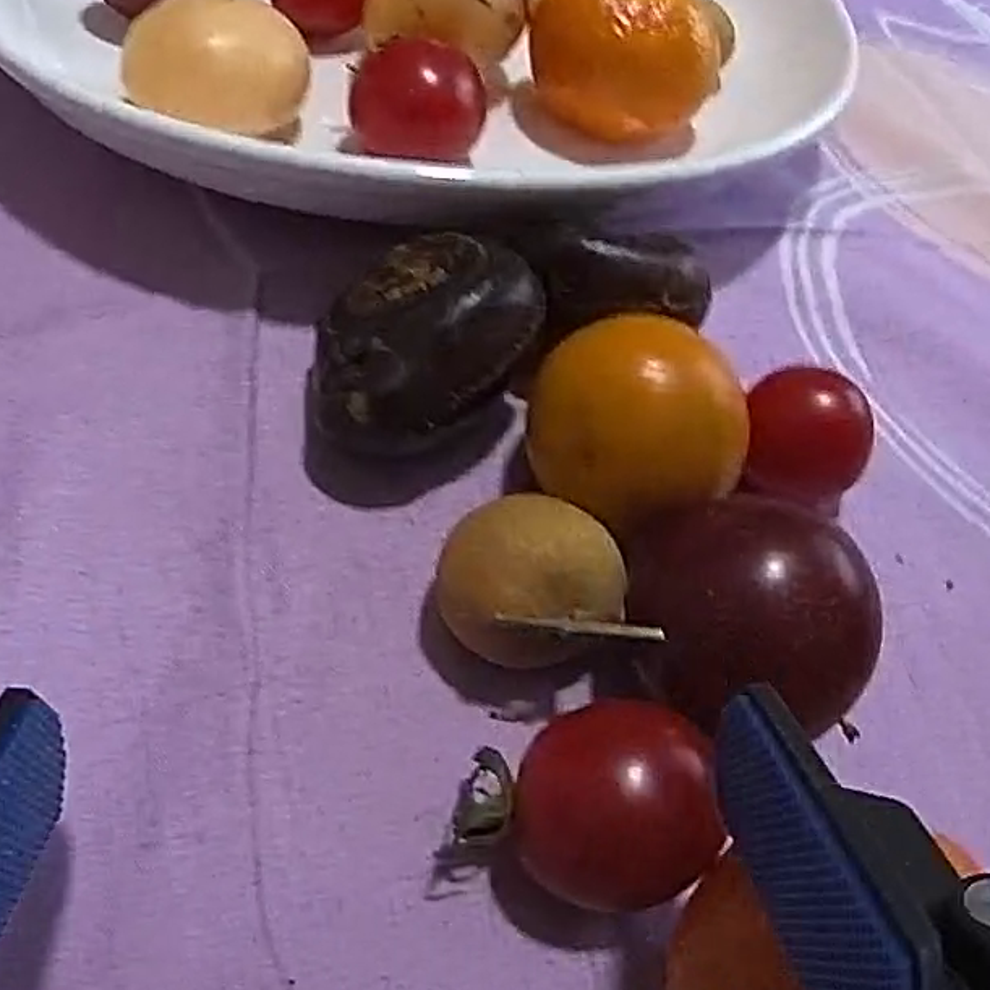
To slide the dark red plum toward the tan fruit at (x=527, y=579), which way should I push it, left or right, from the camera's view?
Answer:
left
To push the dark red plum off the nearer of the photo's left and right edges, which side of it do I poke, left or right?
Answer:
left
